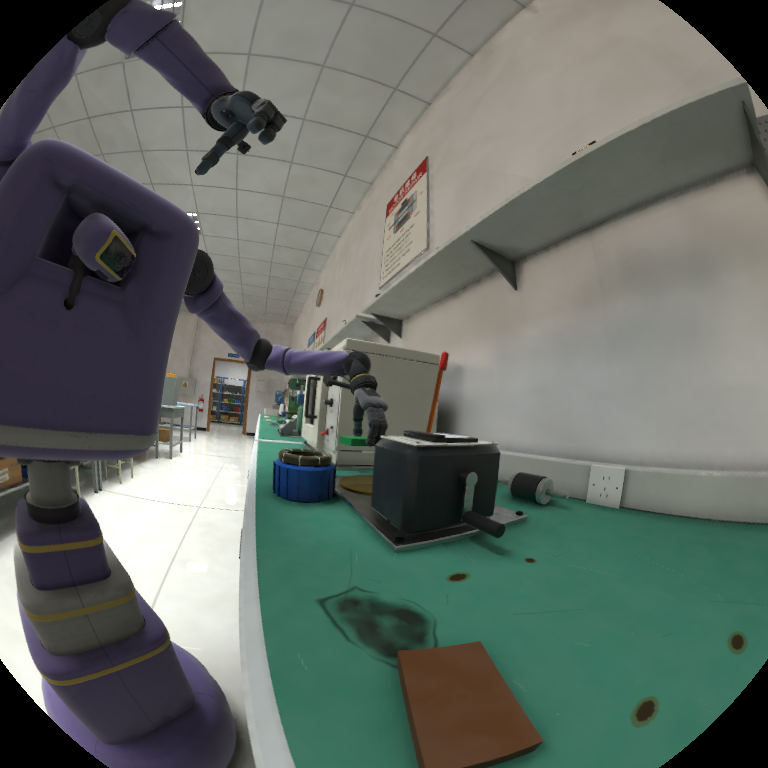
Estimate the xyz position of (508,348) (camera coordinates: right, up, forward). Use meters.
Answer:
(0.406, 0.116, 0.864)

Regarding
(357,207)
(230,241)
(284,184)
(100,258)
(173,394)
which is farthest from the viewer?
(230,241)

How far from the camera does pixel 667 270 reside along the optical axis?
0.377 metres

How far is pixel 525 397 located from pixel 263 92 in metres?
2.861

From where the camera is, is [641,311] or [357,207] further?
[357,207]

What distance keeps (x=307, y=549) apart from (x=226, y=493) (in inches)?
109.49

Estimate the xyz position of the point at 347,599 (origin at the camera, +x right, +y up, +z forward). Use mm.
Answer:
(-34, -201, 211)

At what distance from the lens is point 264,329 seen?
7.907 metres

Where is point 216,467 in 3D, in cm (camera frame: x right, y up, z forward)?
(-233.9, -116.6, 338.7)

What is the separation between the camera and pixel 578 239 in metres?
0.609

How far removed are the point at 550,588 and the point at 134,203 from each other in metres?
0.730

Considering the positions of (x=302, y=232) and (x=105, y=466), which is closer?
(x=105, y=466)

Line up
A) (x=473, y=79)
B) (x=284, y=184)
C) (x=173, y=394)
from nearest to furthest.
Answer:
(x=473, y=79), (x=284, y=184), (x=173, y=394)

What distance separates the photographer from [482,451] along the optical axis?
1.344 feet

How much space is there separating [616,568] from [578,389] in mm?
508

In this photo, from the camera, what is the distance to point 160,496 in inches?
74.50

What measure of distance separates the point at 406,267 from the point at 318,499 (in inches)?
57.83

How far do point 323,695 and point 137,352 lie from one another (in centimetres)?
46.5

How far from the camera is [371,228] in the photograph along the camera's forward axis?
237.5 cm

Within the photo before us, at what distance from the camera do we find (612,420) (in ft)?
1.694

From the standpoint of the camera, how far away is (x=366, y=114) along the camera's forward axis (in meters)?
1.649

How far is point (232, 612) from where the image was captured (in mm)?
845
